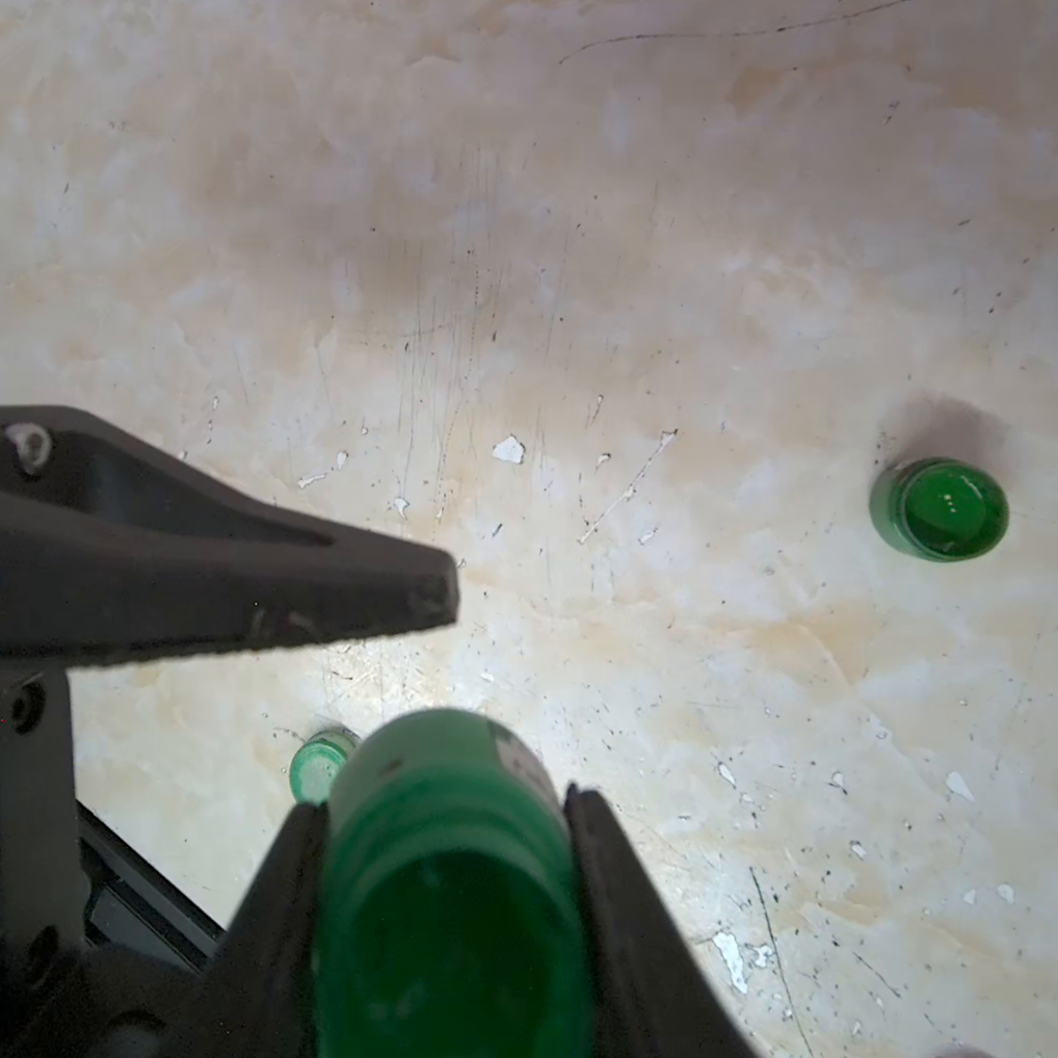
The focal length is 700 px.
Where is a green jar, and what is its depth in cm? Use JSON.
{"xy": [466, 1023], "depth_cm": 6.8}
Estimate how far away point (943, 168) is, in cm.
26.1
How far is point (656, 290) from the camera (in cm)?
29.1
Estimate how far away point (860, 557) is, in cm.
26.5
